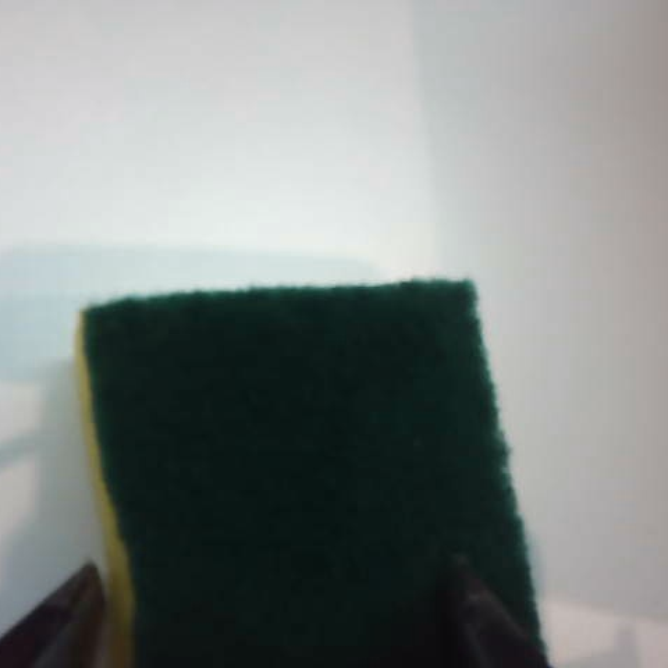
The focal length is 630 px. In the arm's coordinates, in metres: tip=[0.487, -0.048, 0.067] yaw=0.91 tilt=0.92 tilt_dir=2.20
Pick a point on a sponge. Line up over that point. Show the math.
Sponge: pixel (304, 473)
Going straight down, the gripper lands at: (274, 588)
Offset right in the image ≈ 0.003 m
Offset up in the image ≈ 0.016 m
Image right, in the arm's axes = (cos(yaw), sin(yaw)) = (cos(0.91), sin(0.91)) = (0.614, 0.790)
Image up, in the arm's axes = (-sin(yaw), cos(yaw)) = (-0.790, 0.614)
Move = offset right × image right + offset up × image up = 0.003 × (0.614, 0.790) + 0.016 × (-0.790, 0.614) = (-0.011, 0.012) m
New position = tip + move = (0.487, -0.048) + (-0.011, 0.012) = (0.476, -0.036) m
Distance to move = √((-0.011)² + 0.012²) = 0.016 m
Already lined up (within 0.02 m)? 0.016 < 0.02, so yes
